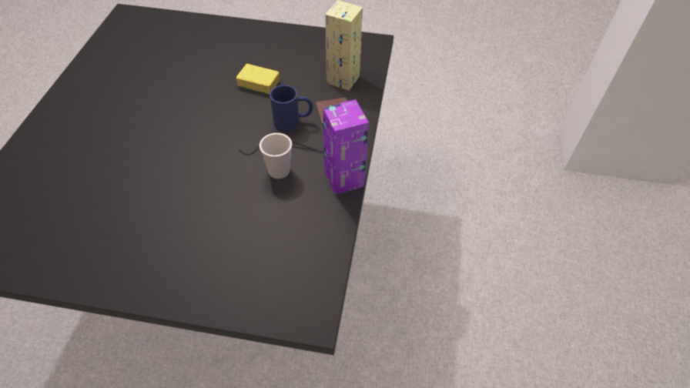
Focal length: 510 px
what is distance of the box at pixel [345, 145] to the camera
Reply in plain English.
Relative to the camera, the box at pixel [345, 145] sits at a depth of 1.04 m.
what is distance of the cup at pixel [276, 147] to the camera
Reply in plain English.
Relative to the camera, the cup at pixel [276, 147] sits at a depth of 1.18 m.
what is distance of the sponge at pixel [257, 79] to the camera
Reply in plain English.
Relative to the camera, the sponge at pixel [257, 79] sits at a depth of 1.34 m.
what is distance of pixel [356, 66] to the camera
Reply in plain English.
Relative to the camera, pixel [356, 66] sits at a depth of 1.36 m.
